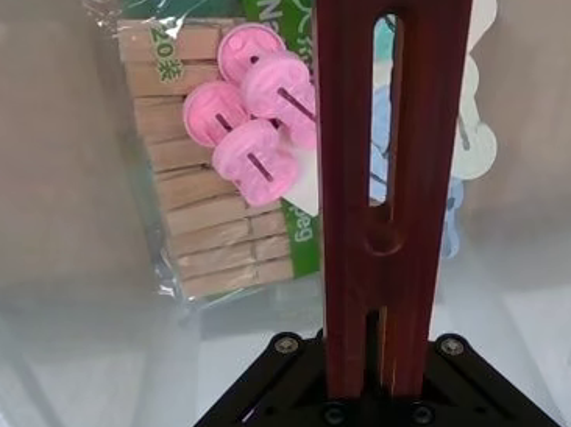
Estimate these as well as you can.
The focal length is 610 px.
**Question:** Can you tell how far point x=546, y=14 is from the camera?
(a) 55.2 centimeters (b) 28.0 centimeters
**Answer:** b

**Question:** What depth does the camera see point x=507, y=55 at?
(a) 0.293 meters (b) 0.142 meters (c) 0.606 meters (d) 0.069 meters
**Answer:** a

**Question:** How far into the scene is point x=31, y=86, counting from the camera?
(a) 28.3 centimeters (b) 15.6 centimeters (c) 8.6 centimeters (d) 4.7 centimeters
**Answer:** a

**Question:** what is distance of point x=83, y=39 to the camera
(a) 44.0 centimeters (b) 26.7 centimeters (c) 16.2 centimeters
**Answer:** b

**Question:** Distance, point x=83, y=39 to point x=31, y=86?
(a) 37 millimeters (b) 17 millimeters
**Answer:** a

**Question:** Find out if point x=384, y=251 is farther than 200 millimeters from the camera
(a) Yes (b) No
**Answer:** b

